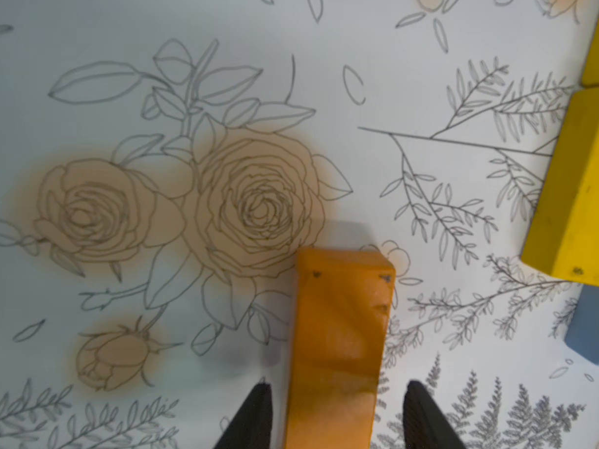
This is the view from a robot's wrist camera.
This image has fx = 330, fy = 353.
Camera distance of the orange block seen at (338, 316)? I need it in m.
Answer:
0.09 m
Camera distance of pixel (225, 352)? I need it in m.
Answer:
0.11 m
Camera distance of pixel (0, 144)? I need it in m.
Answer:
0.09 m
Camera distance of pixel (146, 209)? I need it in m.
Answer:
0.09 m
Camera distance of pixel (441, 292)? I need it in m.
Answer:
0.11 m
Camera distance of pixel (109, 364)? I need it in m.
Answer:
0.10 m
